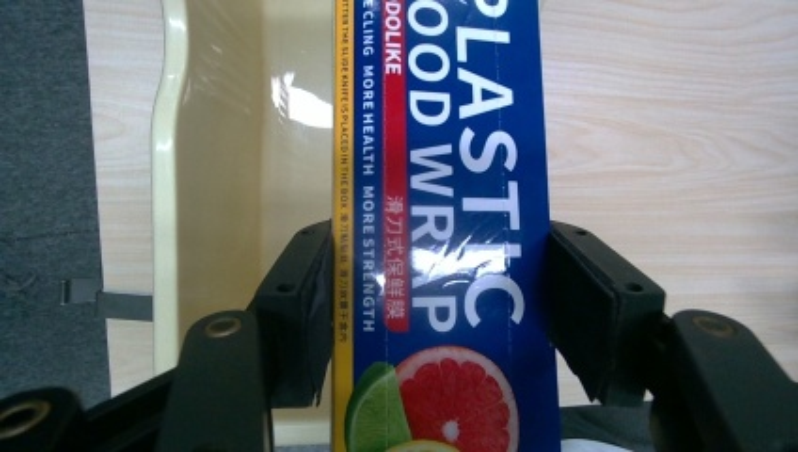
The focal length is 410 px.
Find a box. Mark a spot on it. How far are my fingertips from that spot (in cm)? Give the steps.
Where the fingertips would meet: pixel (434, 253), depth ≈ 11.4 cm
Box: pixel (445, 353), depth ≈ 8.8 cm
Forward = object depth − fingertip depth = 8.8 − 11.4 = -2.6 cm
Right of the fingertips ≈ 0.0 cm
Down from the fingertips ≈ 2.0 cm
Straight-line distance = √(forward² + right² + down²) = √((-2.6)² + 0.0² + 2.0²) = 3.3 cm
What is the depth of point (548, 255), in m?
0.10
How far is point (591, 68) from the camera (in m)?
0.35
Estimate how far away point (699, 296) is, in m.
0.40
